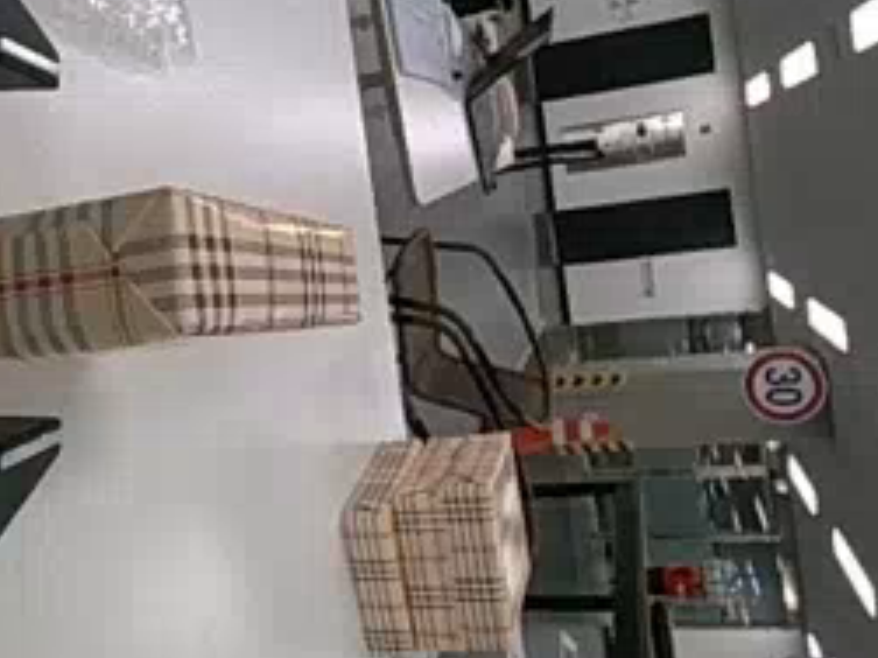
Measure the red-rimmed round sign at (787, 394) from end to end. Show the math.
Physical span ≈ 42.9 cm
Edges: (787, 348), (787, 421)
Span in pixels = 421 − 348 = 73 px
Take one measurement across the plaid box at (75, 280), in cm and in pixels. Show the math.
Physical span ≈ 3.0 cm
Edges: (67, 207), (83, 353)
Span in pixels = √((83 − 67)² + (353 − 207)²) = 147 px
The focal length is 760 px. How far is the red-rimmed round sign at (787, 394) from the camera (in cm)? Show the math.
Depth = focal length × physical span / span in pixels = 760 × 42.9 / 73 = 446.6 cm
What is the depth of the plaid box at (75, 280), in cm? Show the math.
Depth = focal length × physical span / span in pixels = 760 × 3.0 / 147 = 15.5 cm
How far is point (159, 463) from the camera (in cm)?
30.5
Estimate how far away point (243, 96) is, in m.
0.416
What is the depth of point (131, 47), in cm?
29.3
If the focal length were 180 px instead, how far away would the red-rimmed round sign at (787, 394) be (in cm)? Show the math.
Depth = focal length × physical span / span in pixels = 180 × 42.9 / 73 = 105.8 cm
